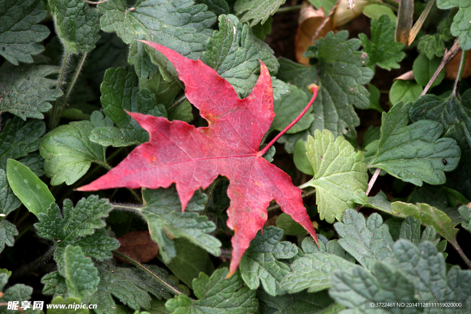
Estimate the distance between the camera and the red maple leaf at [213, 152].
It's 141 millimetres away.
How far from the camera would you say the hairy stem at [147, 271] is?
Somewhere near 158 millimetres.
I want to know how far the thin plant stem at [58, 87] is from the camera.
Close to 171 millimetres.
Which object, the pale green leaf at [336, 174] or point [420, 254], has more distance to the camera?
the pale green leaf at [336, 174]
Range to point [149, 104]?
The depth is 158 millimetres.
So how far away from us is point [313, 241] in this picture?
154 millimetres, roughly.
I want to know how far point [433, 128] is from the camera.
168 millimetres or so.
